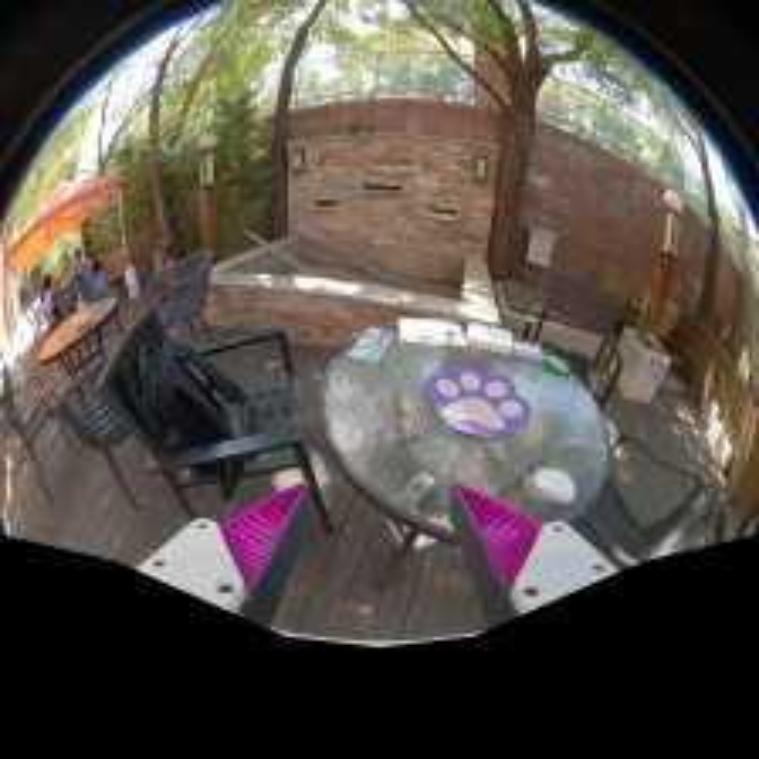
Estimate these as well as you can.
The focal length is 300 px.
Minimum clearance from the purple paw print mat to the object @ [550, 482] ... 11 centimeters
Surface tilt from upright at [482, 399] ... 90 deg
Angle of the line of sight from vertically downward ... 53 deg
